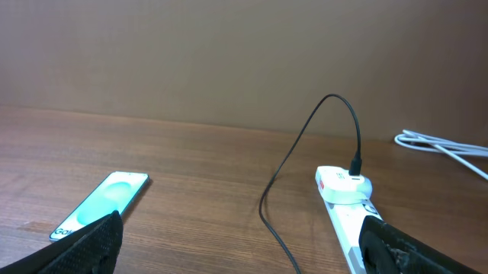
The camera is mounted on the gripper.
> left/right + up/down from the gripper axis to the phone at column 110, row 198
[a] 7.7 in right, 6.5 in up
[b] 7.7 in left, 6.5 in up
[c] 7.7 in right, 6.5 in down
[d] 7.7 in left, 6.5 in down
d
